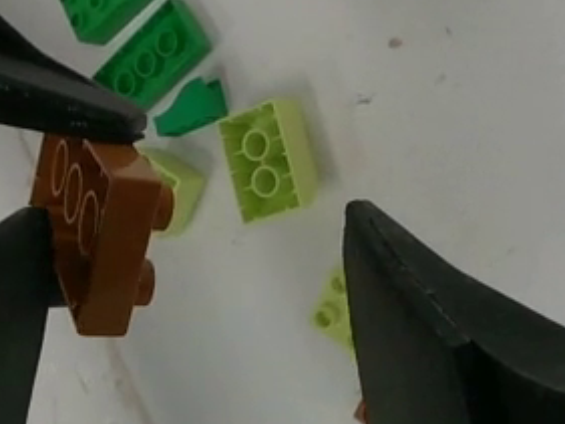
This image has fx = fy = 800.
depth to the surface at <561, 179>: 29 centimetres.
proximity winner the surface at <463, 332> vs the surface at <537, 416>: The surface at <537, 416>.
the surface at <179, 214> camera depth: 37 centimetres.
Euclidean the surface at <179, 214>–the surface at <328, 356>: 9 centimetres.
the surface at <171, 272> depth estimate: 39 centimetres.
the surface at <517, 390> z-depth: 7 centimetres.
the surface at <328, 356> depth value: 35 centimetres.
